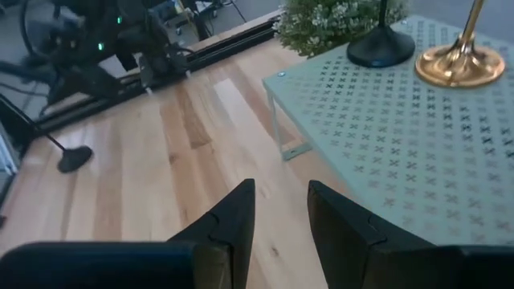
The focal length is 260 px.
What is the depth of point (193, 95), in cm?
57.9
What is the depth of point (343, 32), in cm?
34.6
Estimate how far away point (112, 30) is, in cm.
47.9
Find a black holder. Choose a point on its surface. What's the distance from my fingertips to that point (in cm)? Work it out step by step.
Where the fingertips would meet: pixel (282, 190), depth ~ 10.9 cm
Black holder: pixel (384, 47), depth ~ 26.5 cm
Ahead = object depth - fingertip depth = 26.5 - 10.9 = 15.6 cm
Right of the fingertips ~ 12.0 cm
Down from the fingertips ~ -12.0 cm
Distance = sqrt(ahead**2 + right**2 + down**2) = sqrt(15.6**2 + 12.0**2 + (-12.0)**2) = 23.1 cm
